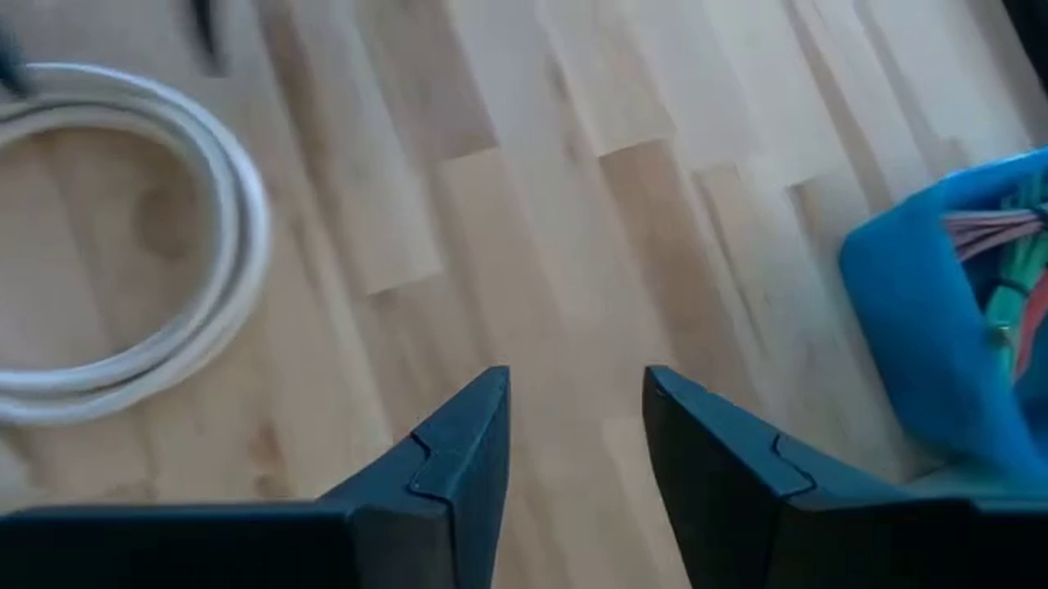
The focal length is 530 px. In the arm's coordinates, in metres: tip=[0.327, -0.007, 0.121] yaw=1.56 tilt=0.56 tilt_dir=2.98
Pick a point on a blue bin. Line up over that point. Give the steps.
Blue bin: at (980, 418)
Spot straight below the gripper: (528, 395)
Offset right in the image ≈ 0.181 m
Offset up in the image ≈ -0.009 m
Image right, in the arm's axes = (cos(yaw), sin(yaw)) = (cos(1.56), sin(1.56)) = (0.011, 1.000)
Image up, in the arm's axes = (-sin(yaw), cos(yaw)) = (-1.000, 0.011)
Move = offset right × image right + offset up × image up = 0.181 × (0.011, 1.000) + (-0.009) × (-1.000, 0.011) = (0.011, 0.181) m
New position = tip + move = (0.327, -0.007) + (0.011, 0.181) = (0.338, 0.174) m
Length of the move = √(0.011² + 0.181²) = 0.181 m
Lined up before the move (within 0.02 m)? 0.181 ≥ 0.02, so no
